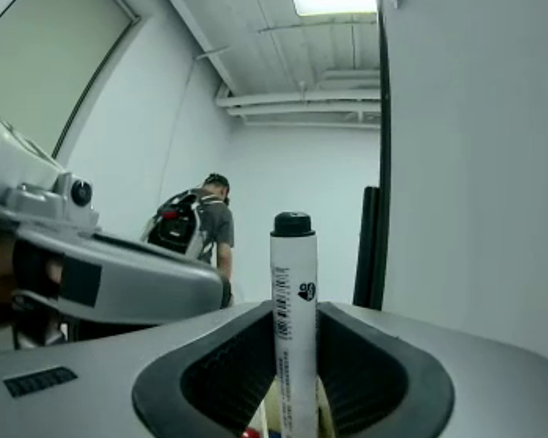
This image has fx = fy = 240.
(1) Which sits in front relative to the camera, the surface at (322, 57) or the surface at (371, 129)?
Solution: The surface at (322, 57)
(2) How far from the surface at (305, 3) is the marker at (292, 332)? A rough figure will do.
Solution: About 175 cm
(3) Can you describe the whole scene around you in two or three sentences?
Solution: The view looks up past a dark gripper holding a white, black-capped marker. Part of a grey and white machine is on the left, and a person with a backpack stands beyond it. The room has white walls, and its white ceiling has exposed pipes and a bright light.
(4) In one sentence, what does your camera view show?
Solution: A white marker with a black cap stands upright in the gripper, with a person wearing a backpack in the white-walled room behind it.
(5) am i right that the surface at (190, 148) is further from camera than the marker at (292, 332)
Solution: Yes
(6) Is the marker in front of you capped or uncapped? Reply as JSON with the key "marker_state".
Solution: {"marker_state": "capped"}
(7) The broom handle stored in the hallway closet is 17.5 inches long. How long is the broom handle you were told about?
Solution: 17.5 inches
